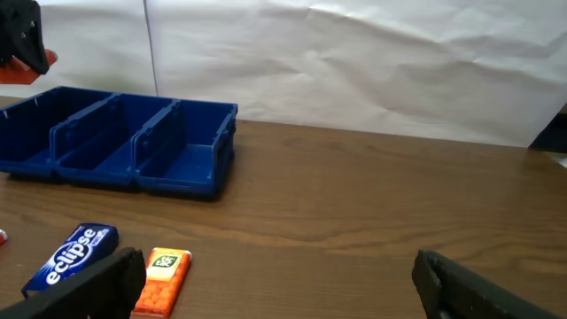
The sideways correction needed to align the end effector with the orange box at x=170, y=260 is 4 in left.
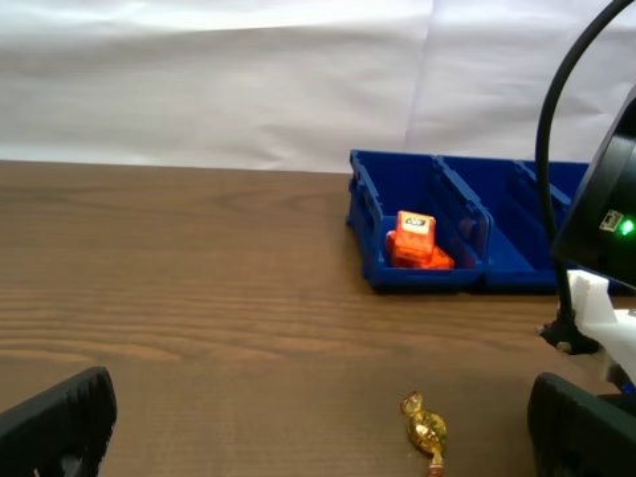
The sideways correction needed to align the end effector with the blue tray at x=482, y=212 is 5 in right.
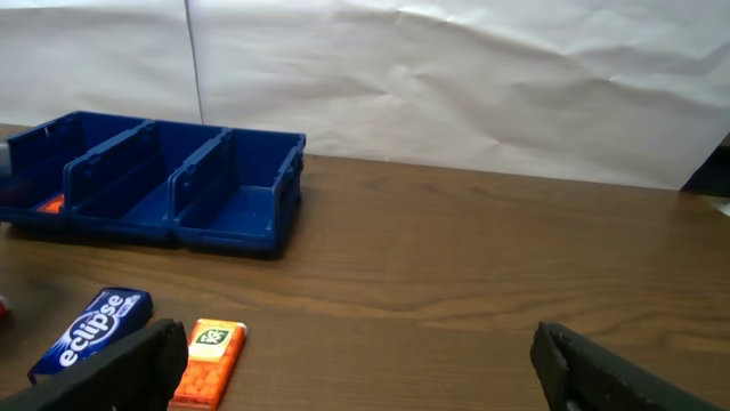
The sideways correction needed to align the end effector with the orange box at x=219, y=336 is 4 in left.
